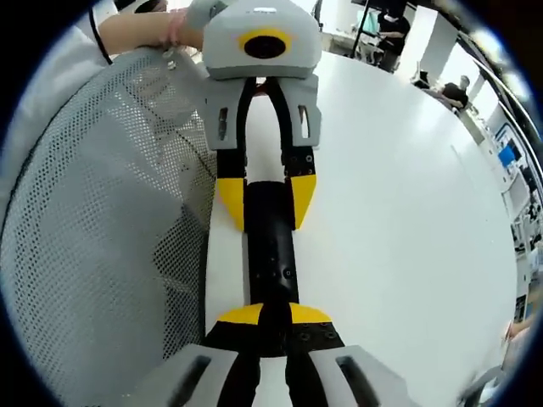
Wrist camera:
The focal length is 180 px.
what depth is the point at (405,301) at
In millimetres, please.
139 mm

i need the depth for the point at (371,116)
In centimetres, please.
25.5 cm

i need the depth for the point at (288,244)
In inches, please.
6.0 in

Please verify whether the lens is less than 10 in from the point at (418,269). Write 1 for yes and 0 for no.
1

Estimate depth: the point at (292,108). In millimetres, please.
115 mm

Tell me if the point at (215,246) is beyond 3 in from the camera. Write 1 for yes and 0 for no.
1

